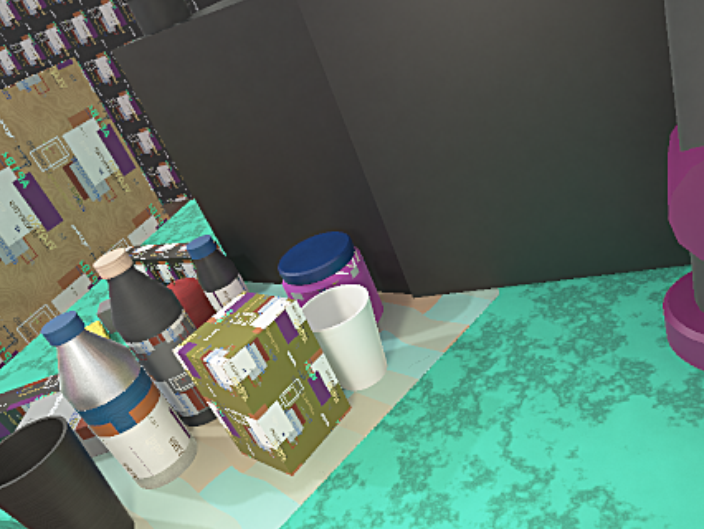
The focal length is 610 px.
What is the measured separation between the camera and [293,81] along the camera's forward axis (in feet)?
1.937

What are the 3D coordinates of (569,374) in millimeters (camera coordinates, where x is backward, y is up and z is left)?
(-478, -88, -174)

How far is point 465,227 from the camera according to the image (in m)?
0.587

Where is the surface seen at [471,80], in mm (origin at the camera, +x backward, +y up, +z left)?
(-509, 151, -99)

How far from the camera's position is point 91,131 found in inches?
48.81

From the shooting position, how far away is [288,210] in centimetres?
71.0

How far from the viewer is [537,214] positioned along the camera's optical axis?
554 mm

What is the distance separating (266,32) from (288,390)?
1.062ft

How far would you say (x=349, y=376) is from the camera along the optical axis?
1.804ft

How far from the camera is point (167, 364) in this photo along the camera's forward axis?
1.877ft

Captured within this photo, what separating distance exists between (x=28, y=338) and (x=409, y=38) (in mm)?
870

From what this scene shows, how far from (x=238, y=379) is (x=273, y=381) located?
0.033 meters

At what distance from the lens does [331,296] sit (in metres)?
0.577

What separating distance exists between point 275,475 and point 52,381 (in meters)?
0.370

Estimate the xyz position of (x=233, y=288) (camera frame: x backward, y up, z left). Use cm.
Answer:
(-68.4, -2.7, 13.0)

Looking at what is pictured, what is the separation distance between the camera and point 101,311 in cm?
86.4
